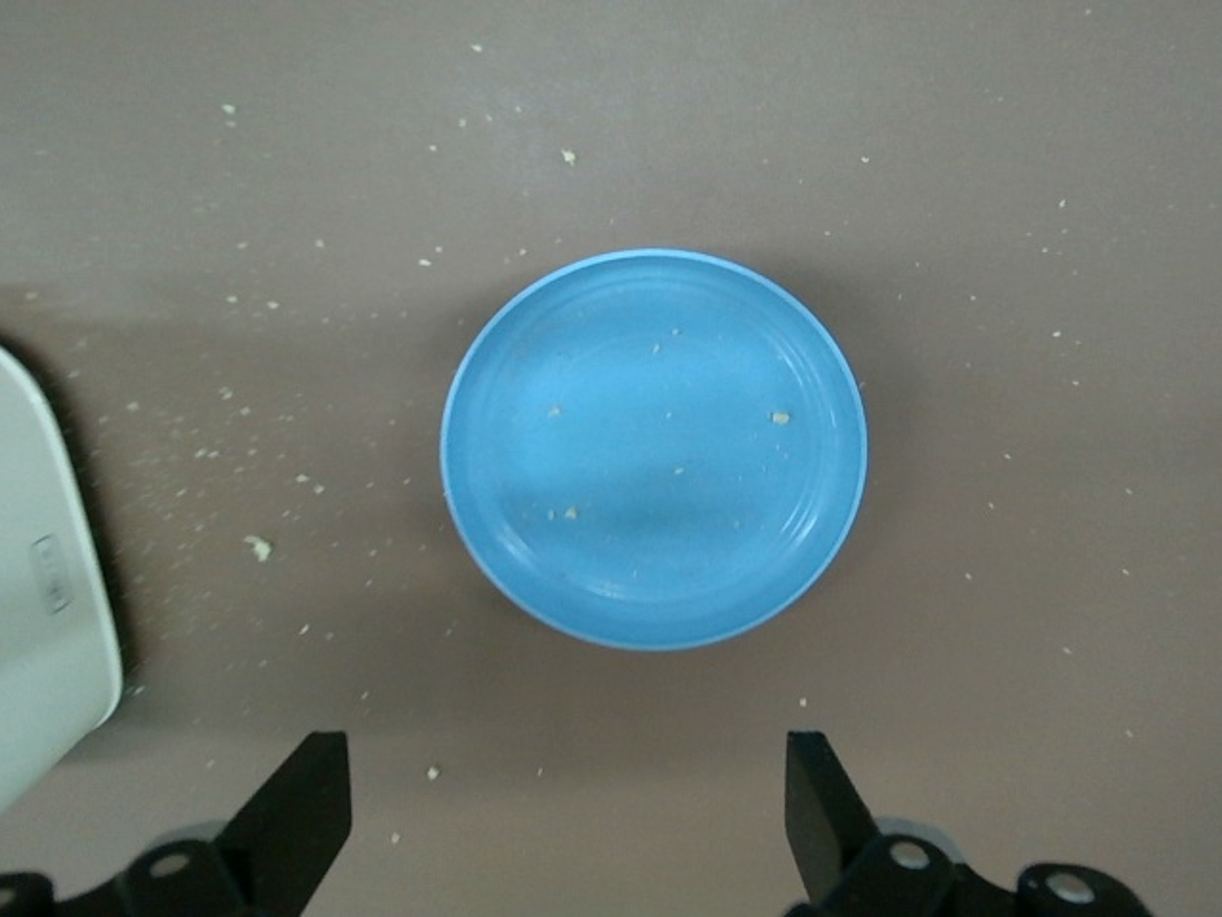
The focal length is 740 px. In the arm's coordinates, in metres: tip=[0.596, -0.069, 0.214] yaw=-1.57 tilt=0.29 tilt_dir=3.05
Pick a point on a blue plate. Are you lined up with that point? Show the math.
Blue plate: pixel (653, 449)
Spot straight below the gripper: (606, 434)
Gap right in the picture ≈ 0.023 m
Gap up in the picture ≈ -0.008 m
Picture right, in the arm's axes = (cos(yaw), sin(yaw)) = (cos(-1.57), sin(-1.57)) = (0.001, -1.000)
Picture up, in the arm's axes = (-sin(yaw), cos(yaw)) = (1.000, 0.001)
Move = gap right × picture right + gap up × picture up = 0.023 × (0.001, -1.000) + (-0.008) × (1.000, 0.001) = (-0.008, -0.023) m
Target = tip + move = (0.596, -0.069) + (-0.008, -0.023) = (0.588, -0.092) m
Distance to move = √((-0.008)² + (-0.023)²) = 0.024 m
Lined up (within 0.02 m)? 0.024 ≥ 0.02, so no
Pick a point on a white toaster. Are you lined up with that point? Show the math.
White toaster: pixel (39, 574)
Spot straight below the gripper: (606, 434)
Gap right in the picture ≈ -0.264 m
Gap up in the picture ≈ -0.051 m
Picture right, in the arm's axes = (cos(yaw), sin(yaw)) = (cos(-1.57), sin(-1.57)) = (0.001, -1.000)
Picture up, in the arm's axes = (-sin(yaw), cos(yaw)) = (1.000, 0.001)
Move = gap right × picture right + gap up × picture up = -0.264 × (0.001, -1.000) + (-0.051) × (1.000, 0.001) = (-0.051, 0.264) m
Target = tip + move = (0.596, -0.069) + (-0.051, 0.264) = (0.545, 0.195) m
Distance to move = √((-0.051)² + 0.264²) = 0.269 m
Lined up (within 0.02 m)? 0.269 ≥ 0.02, so no
